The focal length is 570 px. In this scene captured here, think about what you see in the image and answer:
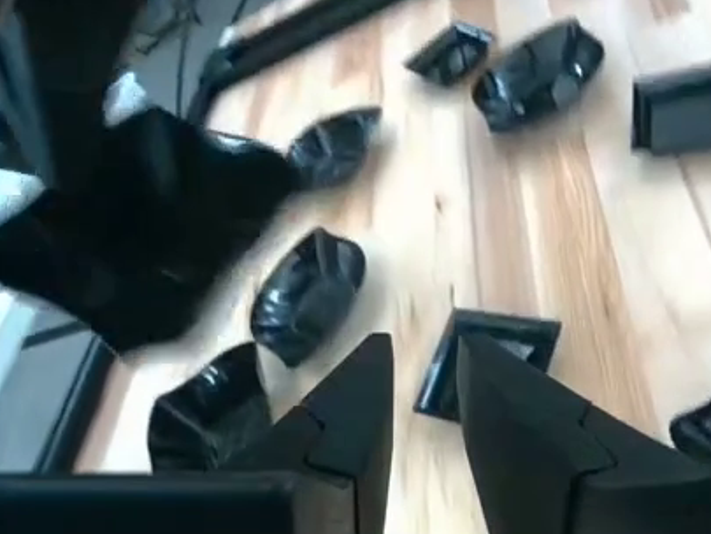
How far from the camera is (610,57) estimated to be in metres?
0.39

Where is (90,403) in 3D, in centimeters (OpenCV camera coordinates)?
(-21.2, 10.9, 46.2)

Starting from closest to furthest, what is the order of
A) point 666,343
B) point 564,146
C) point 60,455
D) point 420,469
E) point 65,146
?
point 65,146, point 666,343, point 420,469, point 564,146, point 60,455

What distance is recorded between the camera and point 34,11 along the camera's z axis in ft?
0.66

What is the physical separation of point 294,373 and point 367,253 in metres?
0.10

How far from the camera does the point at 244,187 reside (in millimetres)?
222

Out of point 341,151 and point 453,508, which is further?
point 341,151

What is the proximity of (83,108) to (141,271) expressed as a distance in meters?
0.07

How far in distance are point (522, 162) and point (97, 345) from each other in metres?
0.37

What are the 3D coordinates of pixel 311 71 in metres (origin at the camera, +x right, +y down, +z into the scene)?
(-0.048, -0.214, 0.623)

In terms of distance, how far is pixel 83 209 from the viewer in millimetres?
211

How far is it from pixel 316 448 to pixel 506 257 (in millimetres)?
289

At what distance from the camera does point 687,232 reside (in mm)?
283

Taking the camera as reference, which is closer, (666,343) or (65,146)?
(65,146)

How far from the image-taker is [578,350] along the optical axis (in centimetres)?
27.8

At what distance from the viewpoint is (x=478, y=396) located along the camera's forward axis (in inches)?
3.49

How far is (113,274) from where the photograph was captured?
8.35 inches

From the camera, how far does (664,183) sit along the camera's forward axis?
12.06 inches

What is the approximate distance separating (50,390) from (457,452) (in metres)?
0.36

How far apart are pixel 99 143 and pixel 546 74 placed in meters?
0.28

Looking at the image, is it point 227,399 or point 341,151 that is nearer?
point 227,399

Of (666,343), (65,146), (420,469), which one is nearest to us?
(65,146)

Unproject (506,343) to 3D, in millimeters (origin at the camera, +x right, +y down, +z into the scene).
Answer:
(79, 40, 293)
